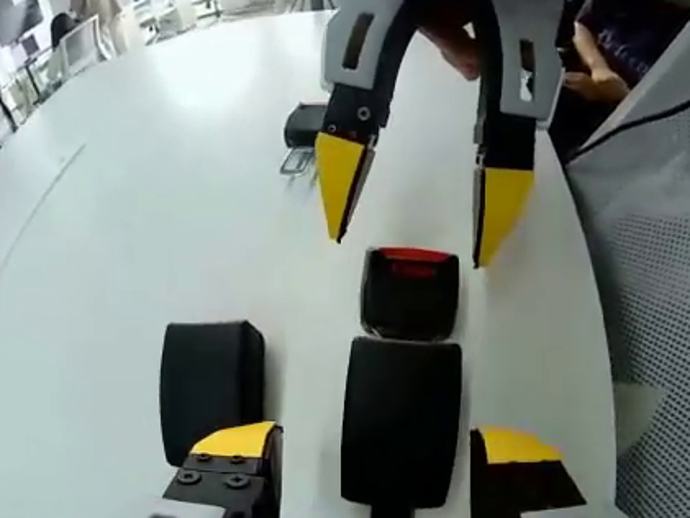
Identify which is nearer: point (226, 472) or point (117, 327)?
point (226, 472)

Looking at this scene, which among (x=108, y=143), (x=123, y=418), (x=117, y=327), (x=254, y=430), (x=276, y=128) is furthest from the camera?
(x=108, y=143)

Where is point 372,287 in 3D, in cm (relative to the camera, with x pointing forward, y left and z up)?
(16.9, -1.4, -1.4)

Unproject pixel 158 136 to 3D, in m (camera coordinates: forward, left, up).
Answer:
(0.327, 0.208, 0.133)

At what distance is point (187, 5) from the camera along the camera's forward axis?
8.961ft

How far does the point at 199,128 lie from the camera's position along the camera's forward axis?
0.321 metres

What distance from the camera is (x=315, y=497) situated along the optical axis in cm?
13.4

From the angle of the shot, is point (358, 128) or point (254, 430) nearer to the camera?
point (254, 430)

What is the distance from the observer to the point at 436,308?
15.9 centimetres

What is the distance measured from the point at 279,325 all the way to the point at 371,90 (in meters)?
0.129

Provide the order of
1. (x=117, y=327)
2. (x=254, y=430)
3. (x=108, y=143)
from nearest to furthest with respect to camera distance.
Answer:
1. (x=254, y=430)
2. (x=117, y=327)
3. (x=108, y=143)

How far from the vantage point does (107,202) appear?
0.273 meters

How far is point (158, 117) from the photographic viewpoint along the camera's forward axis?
0.356 m

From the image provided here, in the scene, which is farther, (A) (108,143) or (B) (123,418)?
(A) (108,143)

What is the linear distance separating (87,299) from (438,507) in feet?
0.865

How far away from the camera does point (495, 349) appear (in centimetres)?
16.7

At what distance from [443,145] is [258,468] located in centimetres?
26.2

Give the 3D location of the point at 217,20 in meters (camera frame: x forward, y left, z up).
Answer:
(2.855, 1.399, 2.496)

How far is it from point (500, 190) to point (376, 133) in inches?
2.22

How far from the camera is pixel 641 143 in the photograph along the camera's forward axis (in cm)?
16.8

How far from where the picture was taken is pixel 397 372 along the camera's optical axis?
0.138 meters

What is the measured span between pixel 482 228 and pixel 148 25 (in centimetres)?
425.8

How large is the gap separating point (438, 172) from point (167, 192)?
0.222 meters
